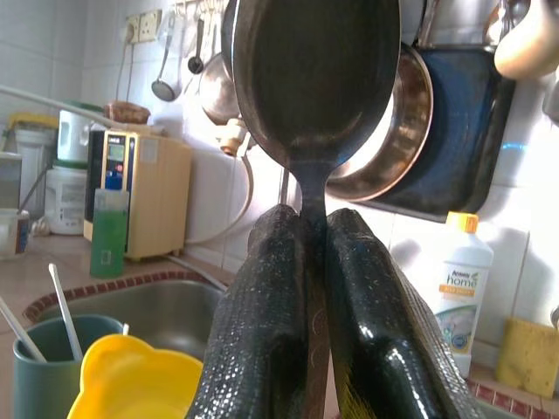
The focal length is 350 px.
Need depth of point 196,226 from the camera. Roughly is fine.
89 centimetres
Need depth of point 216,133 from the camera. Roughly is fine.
58 centimetres
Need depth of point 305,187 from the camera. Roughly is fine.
11 centimetres
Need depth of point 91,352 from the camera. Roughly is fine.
25 centimetres
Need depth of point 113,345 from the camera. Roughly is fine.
26 centimetres
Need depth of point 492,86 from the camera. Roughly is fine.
49 centimetres
